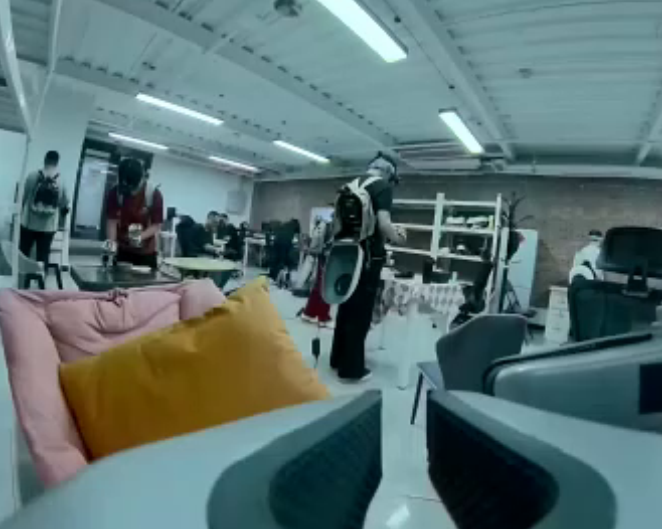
From the orange cushion at pixel (x=190, y=373), how far is the point at (x=572, y=159), in meters? Roughly is fine. Answer: It's about 4.9 m.
Which of these two is further from the camera: the point at (x=465, y=63), the orange cushion at pixel (x=190, y=373)? Answer: The point at (x=465, y=63) is the more distant one.
Which one is closer to the lens, the point at (x=514, y=433) or the point at (x=572, y=159), in this image? Answer: Looks like the point at (x=514, y=433).
Could you estimate how far the point at (x=528, y=131) is from the camera, in meters? Roughly is fine. Answer: Looks like 3.3 m.
Let me check the distance from the point at (x=528, y=131) to the point at (x=230, y=11). [meters] Roughly is fine. Answer: ~3.8 m
I want to know how far the point at (x=230, y=11) is from the camera. [meters] Roughly is fine. Answer: About 2.2 m from the camera.
Identify whichever of the point at (x=495, y=99) and the point at (x=620, y=320) lies farther from the camera. Answer: Probably the point at (x=495, y=99).
